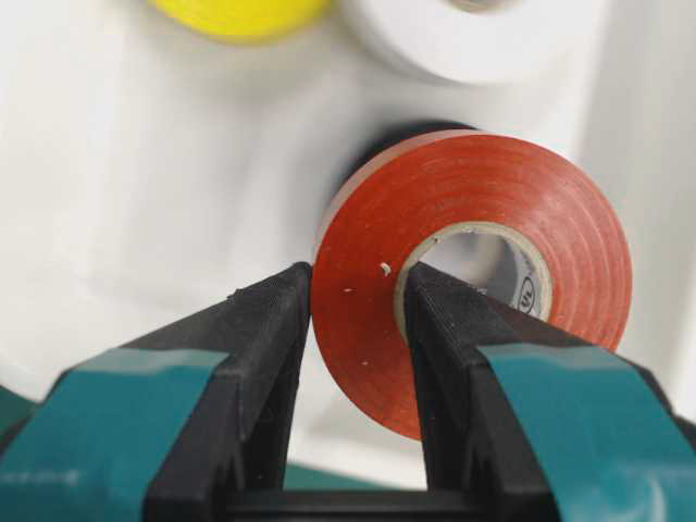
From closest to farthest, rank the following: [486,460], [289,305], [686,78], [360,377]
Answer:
[486,460] < [289,305] < [360,377] < [686,78]

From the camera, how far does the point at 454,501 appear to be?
0.078m

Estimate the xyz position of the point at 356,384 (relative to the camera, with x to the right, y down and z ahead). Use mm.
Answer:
(4, 28, 152)

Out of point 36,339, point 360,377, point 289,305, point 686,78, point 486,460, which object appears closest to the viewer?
point 486,460

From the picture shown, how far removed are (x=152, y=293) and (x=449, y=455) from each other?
5.90 inches

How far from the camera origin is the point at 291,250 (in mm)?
231

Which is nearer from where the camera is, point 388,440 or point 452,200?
point 452,200

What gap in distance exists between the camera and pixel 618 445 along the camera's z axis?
0.072 meters

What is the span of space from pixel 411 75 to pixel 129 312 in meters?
0.122

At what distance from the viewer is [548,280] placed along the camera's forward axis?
0.146 m

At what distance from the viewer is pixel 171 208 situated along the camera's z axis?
0.231m

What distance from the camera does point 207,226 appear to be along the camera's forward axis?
23.1 centimetres

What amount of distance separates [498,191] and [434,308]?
0.039 metres

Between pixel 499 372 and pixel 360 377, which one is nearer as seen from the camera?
pixel 499 372

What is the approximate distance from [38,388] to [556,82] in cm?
19.7

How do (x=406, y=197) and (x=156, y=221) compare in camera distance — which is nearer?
(x=406, y=197)

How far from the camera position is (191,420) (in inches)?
3.17

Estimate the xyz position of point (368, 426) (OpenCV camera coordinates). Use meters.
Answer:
(0.011, 0.058, 0.237)

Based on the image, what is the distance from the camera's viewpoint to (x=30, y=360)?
0.753ft

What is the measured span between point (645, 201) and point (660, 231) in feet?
0.036

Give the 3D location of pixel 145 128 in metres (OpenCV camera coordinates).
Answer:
(-0.063, -0.043, 0.230)

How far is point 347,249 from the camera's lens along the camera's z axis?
0.477 ft

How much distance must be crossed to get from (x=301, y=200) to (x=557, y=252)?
0.342ft
